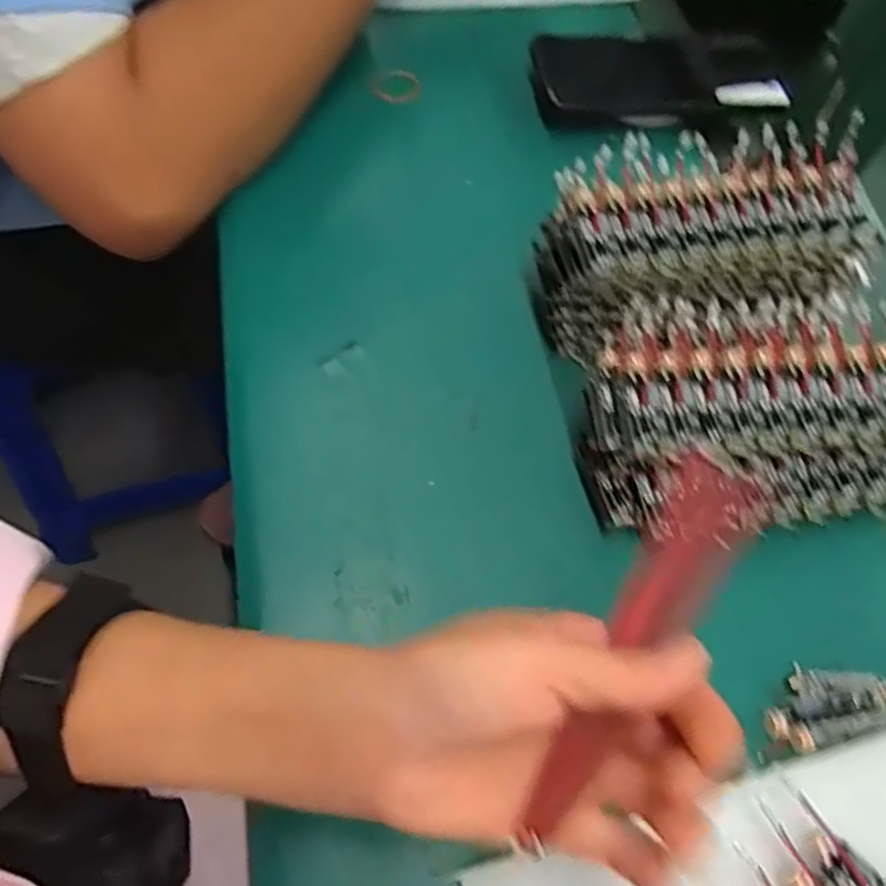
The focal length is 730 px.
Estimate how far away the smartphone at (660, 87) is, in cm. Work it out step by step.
Opposite edges: (531, 82), (782, 82)
Actual span parallel to the image plane: about 16.6 cm
Span in the image = 782 - 531 = 251 px
Depth = focal length * actual span / span in the image = 730 * 16.6 / 251 = 48.3 cm
